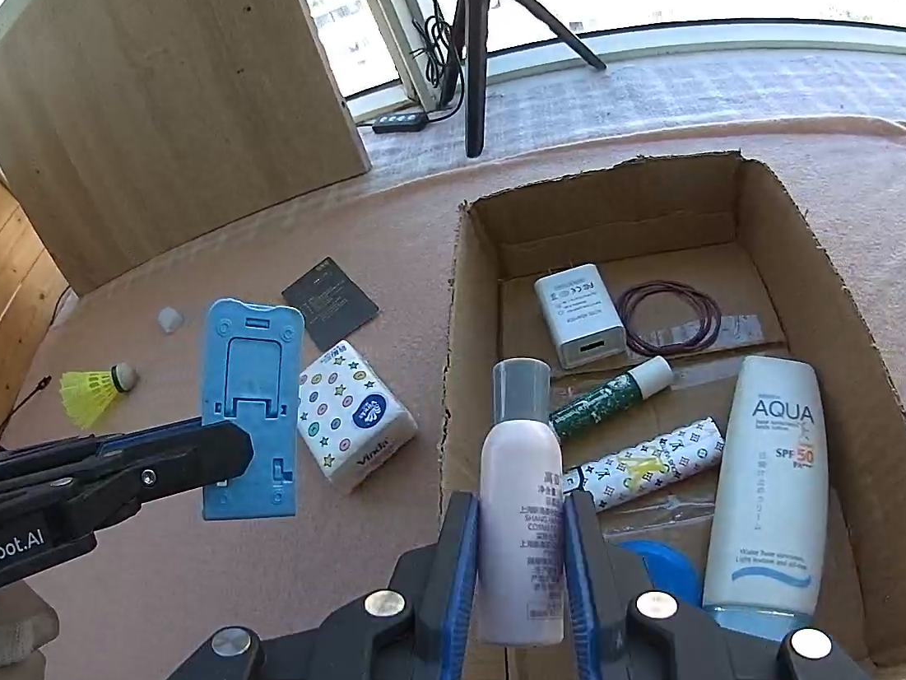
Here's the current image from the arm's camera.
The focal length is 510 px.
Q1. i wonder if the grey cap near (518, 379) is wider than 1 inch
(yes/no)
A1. No

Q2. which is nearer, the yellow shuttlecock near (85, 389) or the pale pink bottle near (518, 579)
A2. The pale pink bottle

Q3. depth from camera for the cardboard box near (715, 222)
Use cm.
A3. 27.7 centimetres

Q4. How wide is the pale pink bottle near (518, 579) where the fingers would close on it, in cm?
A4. 1.9 centimetres

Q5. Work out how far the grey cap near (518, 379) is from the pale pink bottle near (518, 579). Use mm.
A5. 51 millimetres

